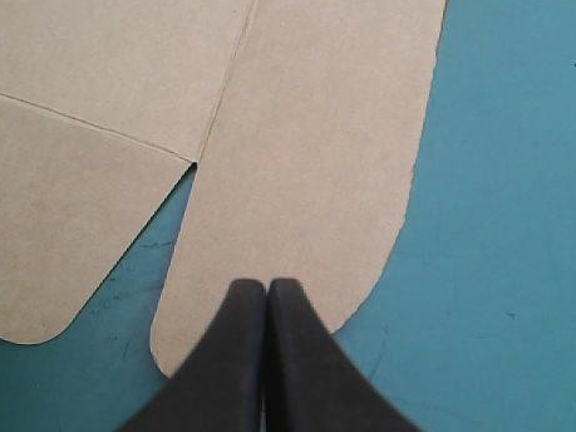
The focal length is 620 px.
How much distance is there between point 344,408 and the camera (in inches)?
3.10

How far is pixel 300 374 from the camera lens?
86 millimetres

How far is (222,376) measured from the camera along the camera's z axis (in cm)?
8.5

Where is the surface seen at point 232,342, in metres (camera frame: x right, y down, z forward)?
(-0.008, 0.019, 0.094)

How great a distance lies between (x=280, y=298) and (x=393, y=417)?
0.04 meters

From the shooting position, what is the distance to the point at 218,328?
0.323ft

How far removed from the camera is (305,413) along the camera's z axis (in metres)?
0.08

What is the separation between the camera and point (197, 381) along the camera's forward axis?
84mm

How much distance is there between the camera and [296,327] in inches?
3.93

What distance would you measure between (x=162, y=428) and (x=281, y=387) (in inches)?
0.79

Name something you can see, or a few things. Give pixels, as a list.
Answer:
- box (84, 39)
- cover (324, 102)

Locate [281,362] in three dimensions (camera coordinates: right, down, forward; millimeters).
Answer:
(-1, 21, 91)

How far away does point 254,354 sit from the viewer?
0.09 m
